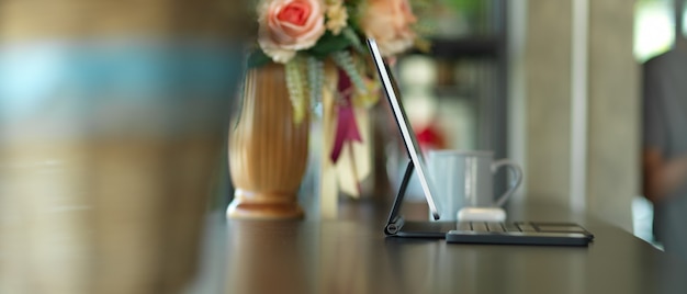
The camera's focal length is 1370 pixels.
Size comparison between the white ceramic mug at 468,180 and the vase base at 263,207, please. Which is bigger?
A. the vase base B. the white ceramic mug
B.
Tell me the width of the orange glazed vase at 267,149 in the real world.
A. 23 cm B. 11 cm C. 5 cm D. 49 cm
B.
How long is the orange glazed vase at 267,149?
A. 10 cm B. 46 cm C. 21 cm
C.
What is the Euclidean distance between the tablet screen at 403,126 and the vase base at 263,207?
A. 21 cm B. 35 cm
B.
